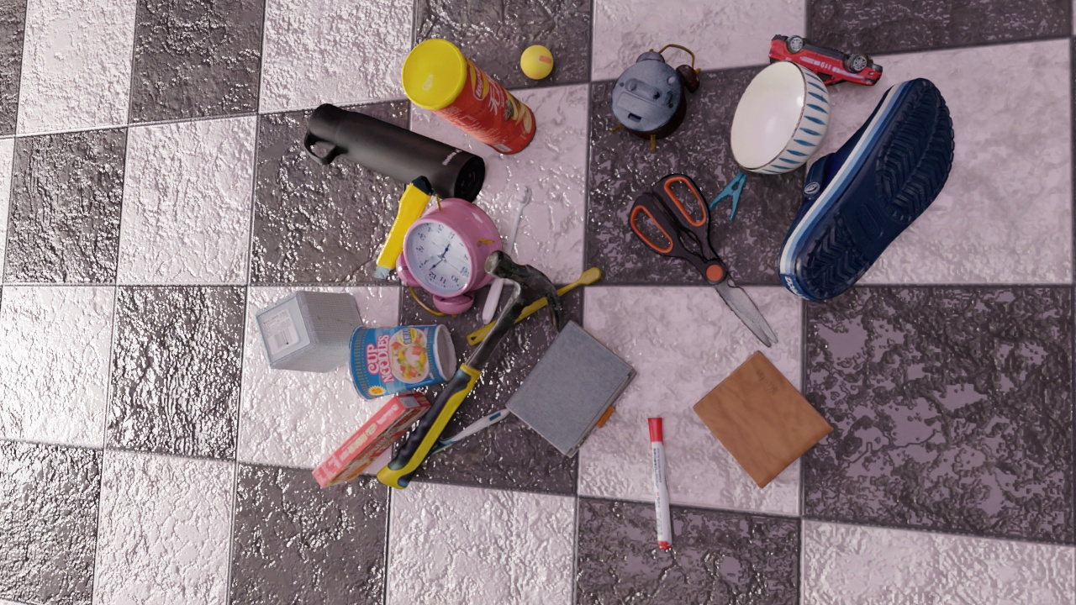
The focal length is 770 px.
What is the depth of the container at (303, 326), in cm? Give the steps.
Edge pixels: (256, 323), (362, 323)
Actual size parallel to the image plane ≈ 13.6 cm
Size in the image = 362 − 256 = 106 px
Depth = focal length × actual size ÷ size in the image = 770 × 13.6 ÷ 106 = 98.8 cm
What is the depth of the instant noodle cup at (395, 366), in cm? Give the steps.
Edge pixels: (348, 362), (456, 362)
Actual size parallel to the image plane ≈ 13.5 cm
Size in the image = 456 − 348 = 108 px
Depth = focal length × actual size ÷ size in the image = 770 × 13.5 ÷ 108 = 96.2 cm
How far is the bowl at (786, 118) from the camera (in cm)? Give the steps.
Edge pixels: (780, 61), (780, 173)
Actual size parallel to the image plane ≈ 11.9 cm
Size in the image = 173 − 61 = 112 px
Depth = focal length × actual size ÷ size in the image = 770 × 11.9 ÷ 112 = 81.8 cm
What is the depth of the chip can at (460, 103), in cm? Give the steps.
Edge pixels: (409, 52), (523, 149)
Actual size parallel to the image plane ≈ 16.9 cm
Size in the image = √((523 − 409)² + (149 − 52)²) = 150 px
Depth = focal length × actual size ÷ size in the image = 770 × 16.9 ÷ 150 = 86.8 cm
